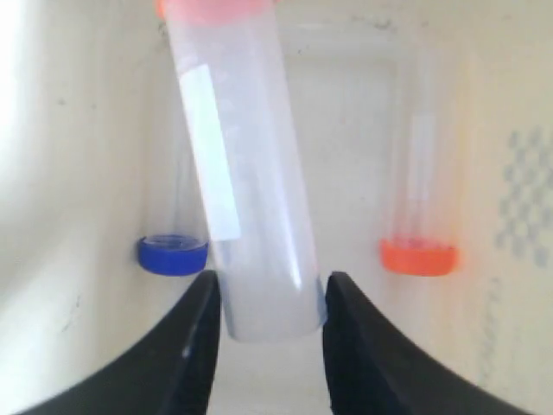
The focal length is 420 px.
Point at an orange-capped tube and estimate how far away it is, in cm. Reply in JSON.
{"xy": [251, 173], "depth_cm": 10.7}
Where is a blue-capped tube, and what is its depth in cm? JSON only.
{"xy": [174, 252], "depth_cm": 20.4}
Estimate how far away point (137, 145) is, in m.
0.211
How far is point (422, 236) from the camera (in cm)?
21.4
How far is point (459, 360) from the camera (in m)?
0.194
